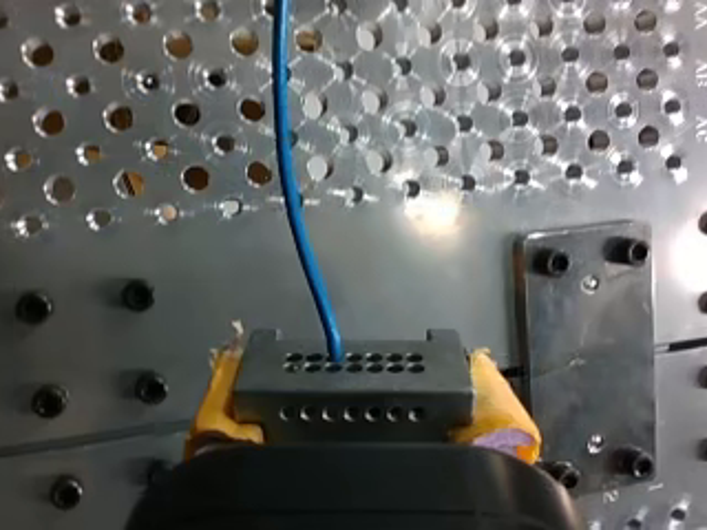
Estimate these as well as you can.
> Looking at this photo, is pixel (701, 241) farther from the camera than pixel (58, 56)?
yes
> In this image, is pixel (440, 122) over 20 inches away from the camera?
no
> Tell me how far into the scene pixel (462, 142) sits, measured from the camera. Use inches. Digits only.
9.0
> Depth of pixel (5, 232) from the viewer in inches? Digits only.
7.8
> dist pixel (9, 255) to pixel (5, 232) in inches? Digits only.
0.3
> Depth to pixel (9, 255), please. Use inches. Digits only.
7.9
